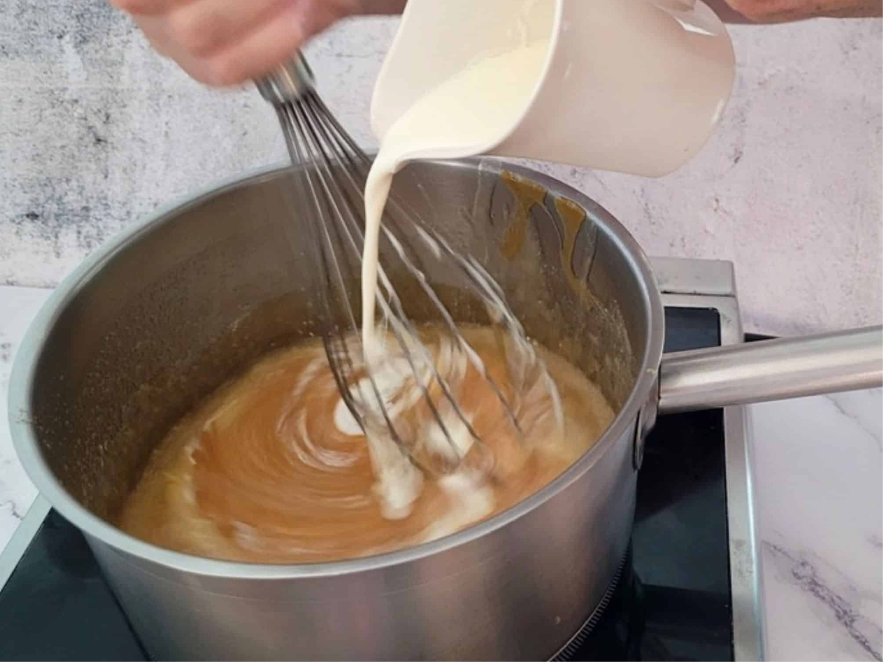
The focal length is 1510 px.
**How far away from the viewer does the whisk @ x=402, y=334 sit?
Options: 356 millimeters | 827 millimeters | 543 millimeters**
543 millimeters

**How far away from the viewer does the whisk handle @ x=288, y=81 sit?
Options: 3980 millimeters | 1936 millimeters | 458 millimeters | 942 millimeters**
458 millimeters

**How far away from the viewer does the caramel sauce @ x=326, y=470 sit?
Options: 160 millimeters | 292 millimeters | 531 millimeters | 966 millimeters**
531 millimeters

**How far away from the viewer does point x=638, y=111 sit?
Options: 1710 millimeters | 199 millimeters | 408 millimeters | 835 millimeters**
408 millimeters

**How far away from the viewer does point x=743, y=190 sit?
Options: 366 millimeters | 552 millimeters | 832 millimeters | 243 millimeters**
552 millimeters

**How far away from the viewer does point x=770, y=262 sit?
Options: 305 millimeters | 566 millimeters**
566 millimeters

